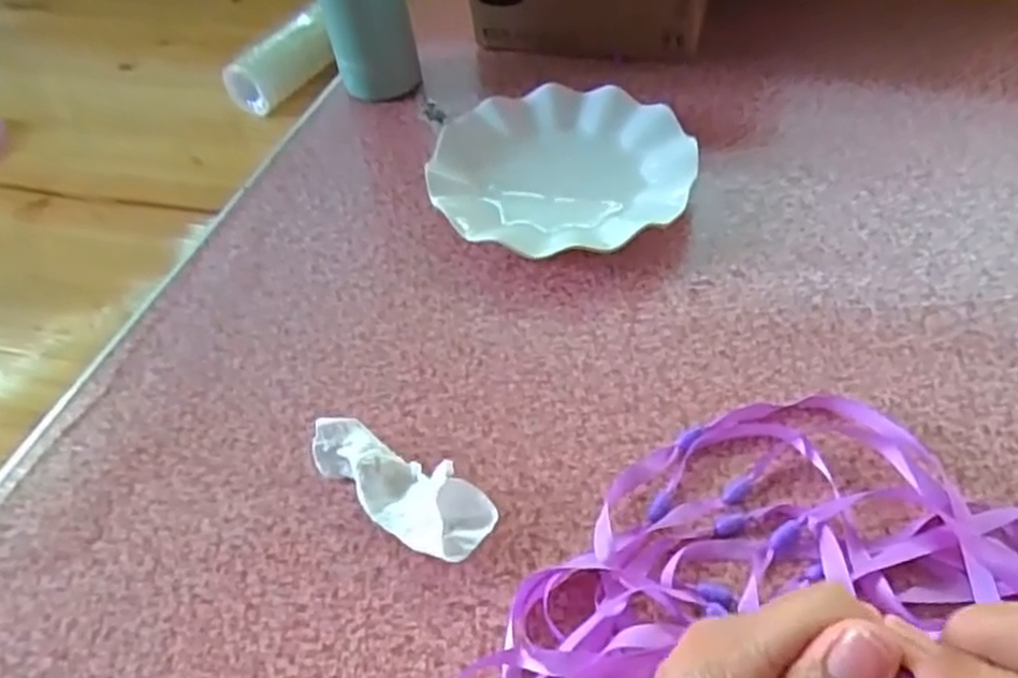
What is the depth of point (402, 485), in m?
0.37
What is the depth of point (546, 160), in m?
0.52
